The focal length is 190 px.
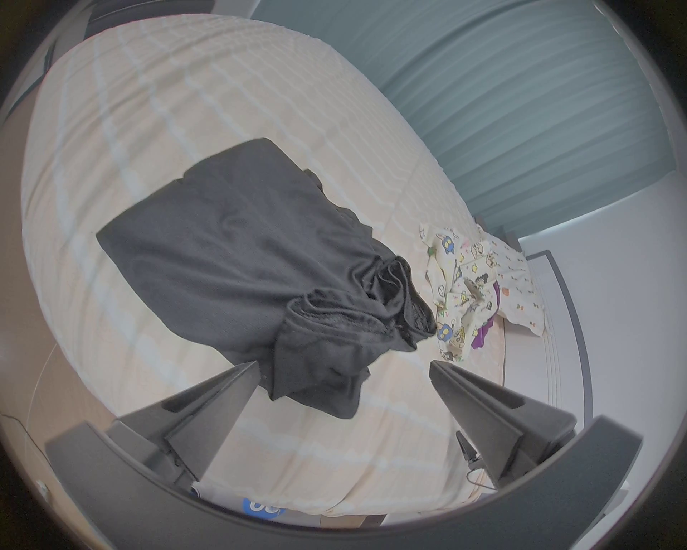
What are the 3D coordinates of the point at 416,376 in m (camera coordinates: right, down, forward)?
(0.120, 0.167, 0.270)

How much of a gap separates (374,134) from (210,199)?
507mm

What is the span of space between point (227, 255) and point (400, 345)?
190 millimetres

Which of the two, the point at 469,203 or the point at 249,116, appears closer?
the point at 249,116

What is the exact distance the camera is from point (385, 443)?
20.0cm

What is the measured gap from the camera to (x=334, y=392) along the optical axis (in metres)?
0.169

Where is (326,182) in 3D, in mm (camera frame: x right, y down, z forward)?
(-26, -142, 268)

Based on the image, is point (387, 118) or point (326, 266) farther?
point (387, 118)

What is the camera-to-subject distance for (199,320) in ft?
0.376

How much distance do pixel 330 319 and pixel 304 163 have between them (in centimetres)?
23.3

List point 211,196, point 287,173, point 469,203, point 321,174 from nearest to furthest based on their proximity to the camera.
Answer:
point 211,196 < point 287,173 < point 321,174 < point 469,203

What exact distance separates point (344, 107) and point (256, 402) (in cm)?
63.7

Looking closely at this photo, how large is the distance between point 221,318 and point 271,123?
0.293m

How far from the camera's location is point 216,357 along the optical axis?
0.417 ft

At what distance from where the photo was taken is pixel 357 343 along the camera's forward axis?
14.7 cm

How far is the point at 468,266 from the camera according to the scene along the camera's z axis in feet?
1.350

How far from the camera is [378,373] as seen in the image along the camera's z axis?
0.225 meters

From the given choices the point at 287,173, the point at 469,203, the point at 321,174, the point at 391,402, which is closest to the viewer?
the point at 287,173

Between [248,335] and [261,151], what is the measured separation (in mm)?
201

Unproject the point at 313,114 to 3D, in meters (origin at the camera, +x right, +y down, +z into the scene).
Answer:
(-0.060, -0.329, 0.305)

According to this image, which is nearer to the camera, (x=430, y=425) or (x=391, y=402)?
(x=391, y=402)

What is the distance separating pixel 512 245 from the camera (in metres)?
1.103

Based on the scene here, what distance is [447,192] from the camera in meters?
0.792
